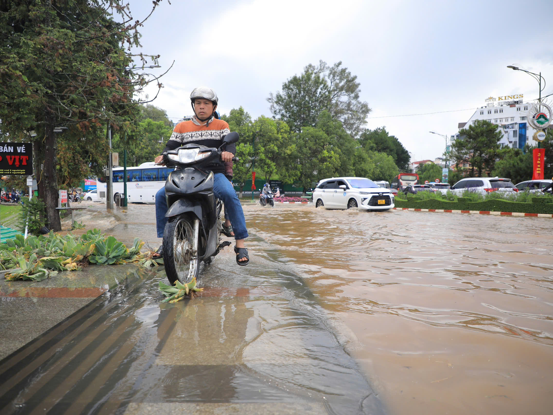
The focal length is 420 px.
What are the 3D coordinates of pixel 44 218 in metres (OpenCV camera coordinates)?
(-5.97, 0.28, 10.59)

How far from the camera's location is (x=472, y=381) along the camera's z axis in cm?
229

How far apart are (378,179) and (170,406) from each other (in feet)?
250

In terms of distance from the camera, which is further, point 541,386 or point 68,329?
point 68,329

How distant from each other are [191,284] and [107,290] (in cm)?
84

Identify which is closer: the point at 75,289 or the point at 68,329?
the point at 68,329

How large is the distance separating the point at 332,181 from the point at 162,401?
20218 mm

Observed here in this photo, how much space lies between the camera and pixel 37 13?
8.79 metres

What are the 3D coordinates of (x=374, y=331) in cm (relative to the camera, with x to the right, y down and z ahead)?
(72, 91, 309)

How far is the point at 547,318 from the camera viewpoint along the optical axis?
3.40m

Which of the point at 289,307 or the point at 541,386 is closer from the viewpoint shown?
the point at 541,386

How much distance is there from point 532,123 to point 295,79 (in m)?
34.5

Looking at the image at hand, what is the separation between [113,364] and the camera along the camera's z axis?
8.18 ft

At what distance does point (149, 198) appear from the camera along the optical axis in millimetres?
35301

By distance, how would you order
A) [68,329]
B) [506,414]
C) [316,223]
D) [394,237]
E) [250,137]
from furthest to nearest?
1. [250,137]
2. [316,223]
3. [394,237]
4. [68,329]
5. [506,414]

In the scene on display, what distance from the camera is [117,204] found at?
26.8m

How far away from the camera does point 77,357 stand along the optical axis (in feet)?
8.49

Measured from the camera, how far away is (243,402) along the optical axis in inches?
80.4

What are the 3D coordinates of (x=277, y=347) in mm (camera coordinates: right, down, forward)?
(7, 926, 2765)

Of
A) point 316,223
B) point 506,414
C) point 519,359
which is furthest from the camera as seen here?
point 316,223

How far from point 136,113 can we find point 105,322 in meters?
8.75

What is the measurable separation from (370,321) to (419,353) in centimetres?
67

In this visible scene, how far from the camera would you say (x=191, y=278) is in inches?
174
